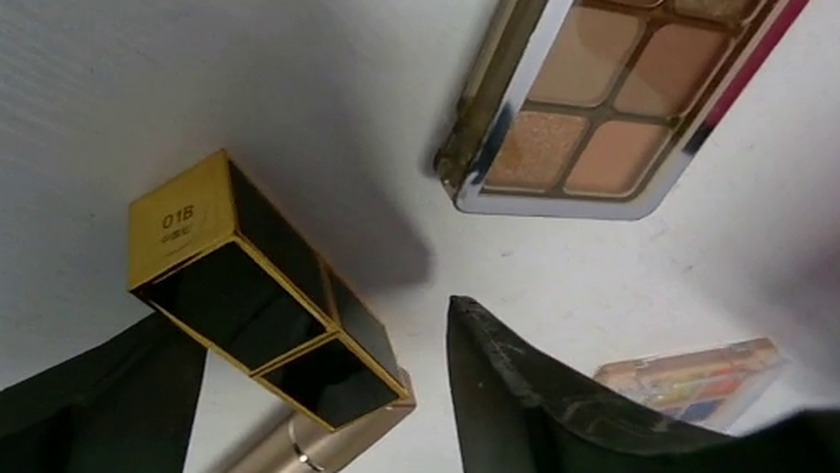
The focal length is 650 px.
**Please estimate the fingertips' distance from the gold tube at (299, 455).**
Estimated at 5.5 cm.

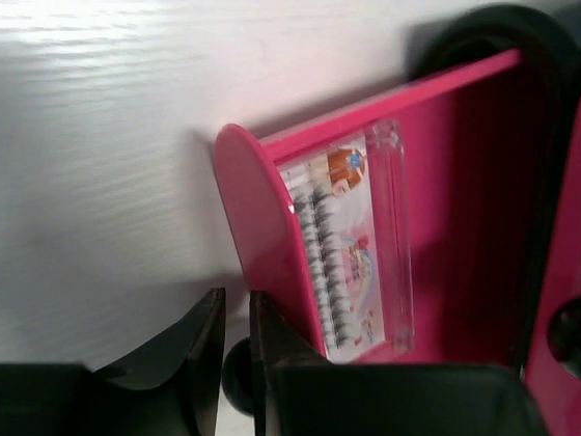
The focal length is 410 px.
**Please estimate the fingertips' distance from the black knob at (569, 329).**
Estimated at 11.4 cm.

